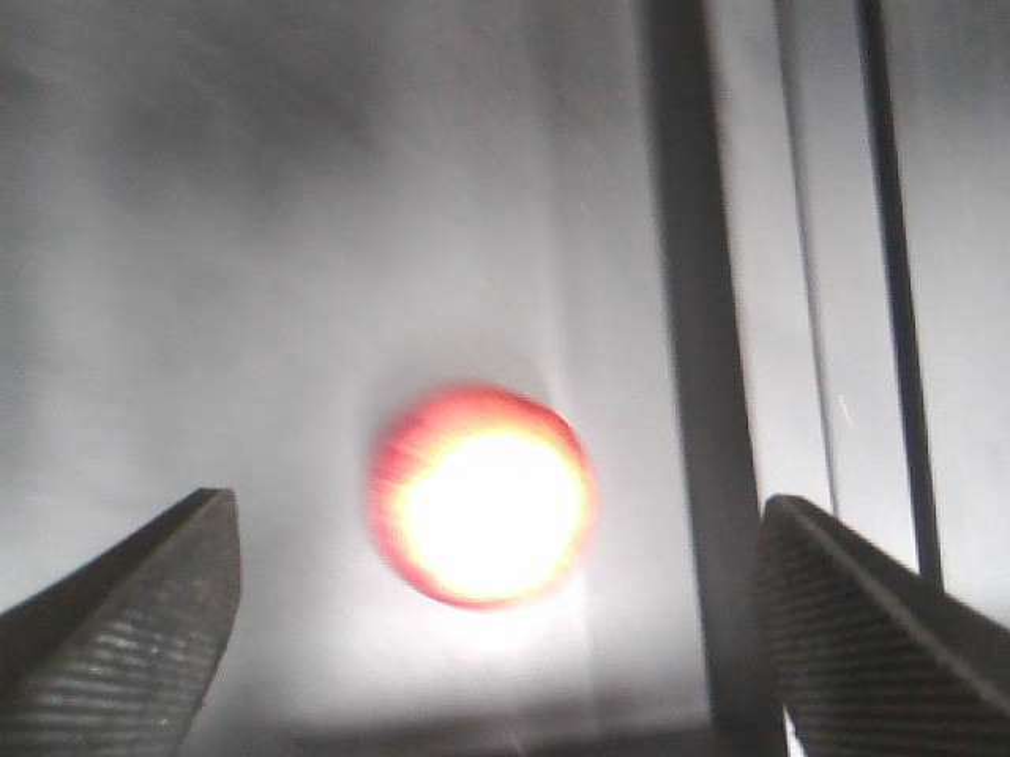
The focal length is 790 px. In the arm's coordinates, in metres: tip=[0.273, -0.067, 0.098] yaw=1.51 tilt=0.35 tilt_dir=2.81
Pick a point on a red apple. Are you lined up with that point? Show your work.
Red apple: at (482, 497)
Where the gripper would land: (452, 432)
Offset right in the picture ≈ 0.009 m
Offset up in the picture ≈ -0.019 m
Picture right, in the arm's axes = (cos(yaw), sin(yaw)) = (cos(1.51), sin(1.51)) = (0.061, 0.998)
Picture up, in the arm's axes = (-sin(yaw), cos(yaw)) = (-0.998, 0.061)
Move = offset right * picture right + offset up * picture up = 0.009 * (0.061, 0.998) + (-0.019) * (-0.998, 0.061) = (0.020, 0.008) m
Target = tip + move = (0.273, -0.067) + (0.020, 0.008) = (0.293, -0.059) m
Distance to move = sqrt(0.020^2 + 0.008^2) = 0.022 m
Lined up (within 0.02 m)? 0.022 >= 0.02, so no
